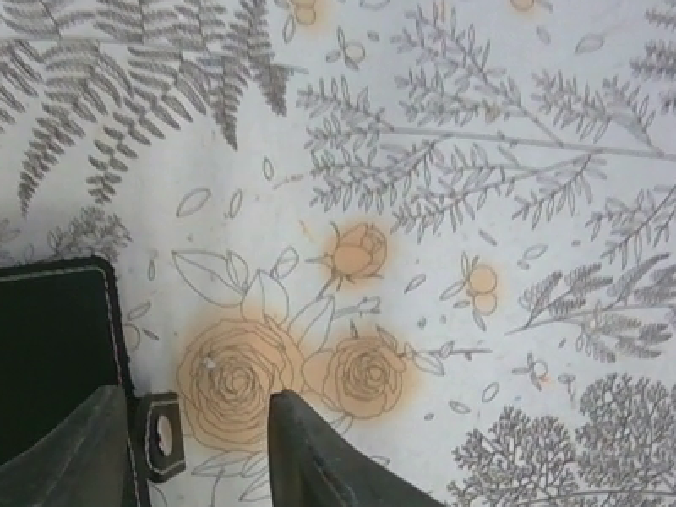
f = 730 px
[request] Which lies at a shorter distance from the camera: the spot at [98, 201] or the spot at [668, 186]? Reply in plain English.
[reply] The spot at [98, 201], I think.
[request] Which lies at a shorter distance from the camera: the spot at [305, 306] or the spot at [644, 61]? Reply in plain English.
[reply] The spot at [305, 306], I think.
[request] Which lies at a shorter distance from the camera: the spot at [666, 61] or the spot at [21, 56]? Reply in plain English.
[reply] The spot at [21, 56], I think.
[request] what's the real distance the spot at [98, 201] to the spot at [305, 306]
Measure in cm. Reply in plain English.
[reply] 7.2 cm
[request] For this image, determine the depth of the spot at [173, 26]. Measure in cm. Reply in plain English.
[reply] I'd say 22.5 cm.
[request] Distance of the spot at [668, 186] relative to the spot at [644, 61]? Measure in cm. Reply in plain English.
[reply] Just about 4.5 cm.
